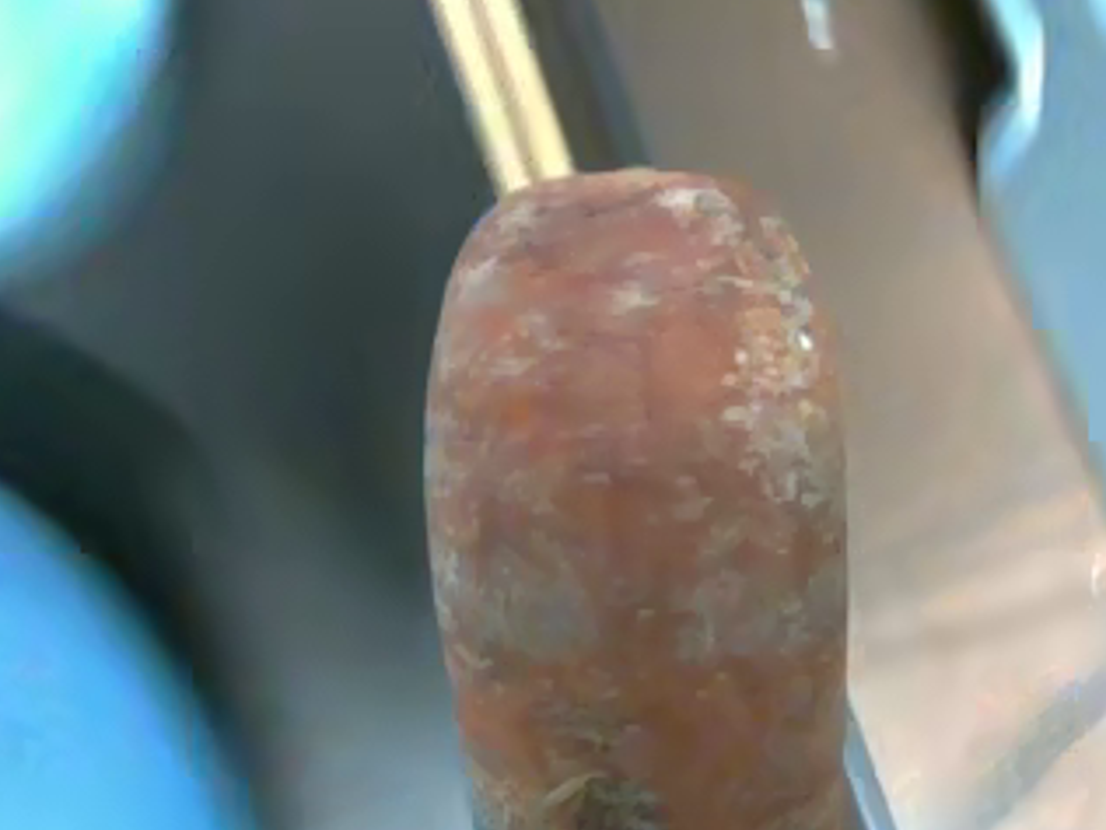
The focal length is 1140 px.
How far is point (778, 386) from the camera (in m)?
0.063
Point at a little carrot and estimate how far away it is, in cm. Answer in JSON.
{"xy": [642, 583], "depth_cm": 6.1}
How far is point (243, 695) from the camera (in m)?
0.208
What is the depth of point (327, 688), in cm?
21.1
